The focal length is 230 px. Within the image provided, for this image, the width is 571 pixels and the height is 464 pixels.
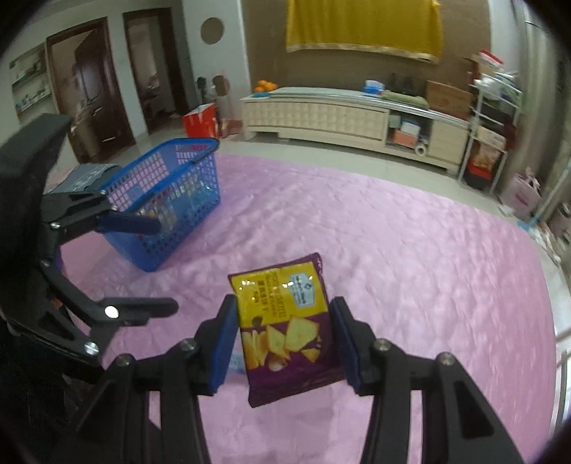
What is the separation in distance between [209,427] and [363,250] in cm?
31.6

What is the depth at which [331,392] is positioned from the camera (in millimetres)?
194

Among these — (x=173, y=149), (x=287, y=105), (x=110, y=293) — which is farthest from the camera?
(x=287, y=105)

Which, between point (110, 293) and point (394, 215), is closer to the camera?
point (110, 293)

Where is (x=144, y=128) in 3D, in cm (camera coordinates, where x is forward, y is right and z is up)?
(251.5, -194.0, 146.1)

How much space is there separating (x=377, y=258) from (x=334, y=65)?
5.791 feet

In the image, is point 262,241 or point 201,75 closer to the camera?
point 262,241

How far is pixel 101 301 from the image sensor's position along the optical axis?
0.096m

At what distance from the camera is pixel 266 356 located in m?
0.097

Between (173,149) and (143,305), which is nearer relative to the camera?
(143,305)

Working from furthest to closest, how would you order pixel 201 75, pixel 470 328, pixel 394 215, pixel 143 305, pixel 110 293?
pixel 201 75 > pixel 394 215 > pixel 110 293 > pixel 470 328 > pixel 143 305

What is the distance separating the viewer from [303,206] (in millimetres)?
420

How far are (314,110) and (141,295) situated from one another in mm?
1555

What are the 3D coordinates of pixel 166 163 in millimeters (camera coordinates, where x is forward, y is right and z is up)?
(438, -259, 153)

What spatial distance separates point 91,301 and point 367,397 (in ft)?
0.841

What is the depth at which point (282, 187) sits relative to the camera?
470mm

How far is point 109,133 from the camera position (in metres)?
2.368

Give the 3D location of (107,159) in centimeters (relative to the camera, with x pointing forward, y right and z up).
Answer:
(225.7, -236.4, 99.6)

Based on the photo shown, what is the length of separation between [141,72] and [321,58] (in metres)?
3.344

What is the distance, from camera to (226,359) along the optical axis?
0.260 feet

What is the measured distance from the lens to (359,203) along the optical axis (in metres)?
0.417

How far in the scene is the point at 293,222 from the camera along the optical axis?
39.1 centimetres

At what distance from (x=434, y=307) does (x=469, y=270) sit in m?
0.109
